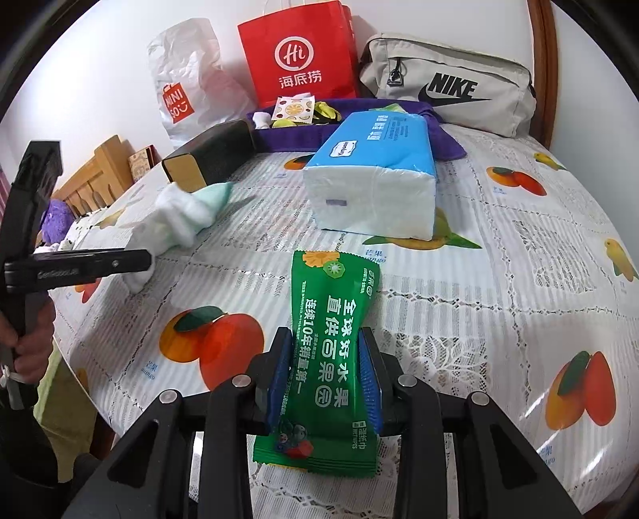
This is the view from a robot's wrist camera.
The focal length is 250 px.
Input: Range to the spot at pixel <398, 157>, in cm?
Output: I'd estimate 14.2 cm.
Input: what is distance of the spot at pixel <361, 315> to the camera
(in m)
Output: About 0.125 m.
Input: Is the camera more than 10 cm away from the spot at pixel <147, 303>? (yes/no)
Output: yes
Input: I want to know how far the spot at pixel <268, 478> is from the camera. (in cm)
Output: 8.1 cm or so.
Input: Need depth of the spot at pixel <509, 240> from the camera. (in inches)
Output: Approximately 6.1 in.
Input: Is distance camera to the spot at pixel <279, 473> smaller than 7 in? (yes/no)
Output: yes
